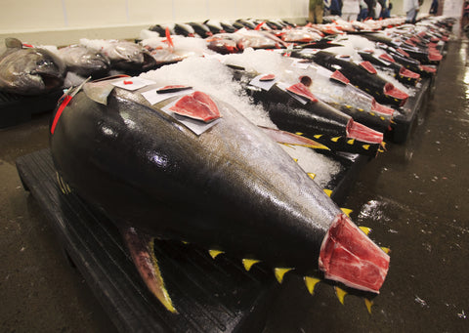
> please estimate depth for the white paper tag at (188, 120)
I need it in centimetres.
Approximately 81.3 centimetres.
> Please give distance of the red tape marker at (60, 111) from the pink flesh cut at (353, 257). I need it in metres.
Approximately 0.936 metres.
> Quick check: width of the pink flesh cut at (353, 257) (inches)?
Approximately 5.0 inches.
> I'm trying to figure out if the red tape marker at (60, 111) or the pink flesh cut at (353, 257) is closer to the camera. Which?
The pink flesh cut.
